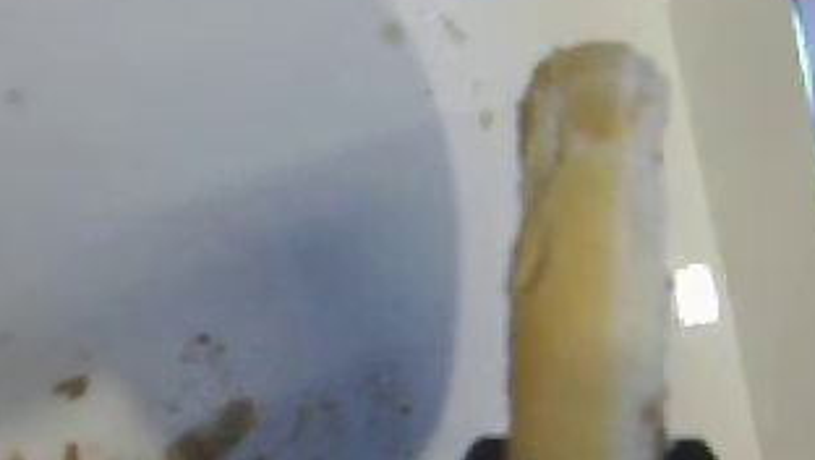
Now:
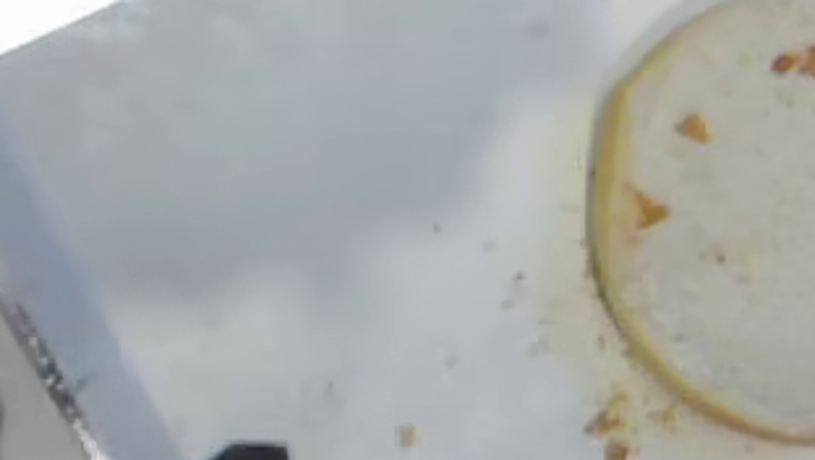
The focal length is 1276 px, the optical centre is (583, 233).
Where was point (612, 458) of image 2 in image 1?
out of view
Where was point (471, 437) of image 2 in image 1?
out of view
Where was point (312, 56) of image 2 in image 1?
out of view
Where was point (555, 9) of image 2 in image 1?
out of view
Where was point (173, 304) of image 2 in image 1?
out of view
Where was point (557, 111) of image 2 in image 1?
out of view
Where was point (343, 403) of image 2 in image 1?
out of view
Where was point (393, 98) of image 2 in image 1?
out of view
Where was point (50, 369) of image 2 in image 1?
out of view
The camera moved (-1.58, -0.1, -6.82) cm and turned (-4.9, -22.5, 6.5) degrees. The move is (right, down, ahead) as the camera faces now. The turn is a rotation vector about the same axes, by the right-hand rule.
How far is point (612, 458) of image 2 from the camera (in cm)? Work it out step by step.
In image 1: out of view, so can't triangulate
Depth: about 25.7 cm
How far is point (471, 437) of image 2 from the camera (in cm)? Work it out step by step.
In image 1: out of view, so can't triangulate
Depth: about 24.8 cm
